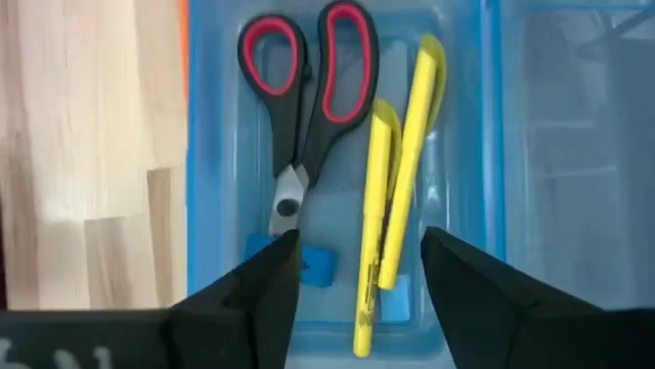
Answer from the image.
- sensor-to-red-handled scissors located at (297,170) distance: 18.2 cm
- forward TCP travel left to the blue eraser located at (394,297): 5.2 cm
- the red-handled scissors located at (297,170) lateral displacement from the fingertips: 2.8 cm left
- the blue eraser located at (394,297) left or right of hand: Right
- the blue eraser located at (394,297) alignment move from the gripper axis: 2.5 cm right / 6.3 cm down
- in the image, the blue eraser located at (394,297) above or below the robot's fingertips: Below
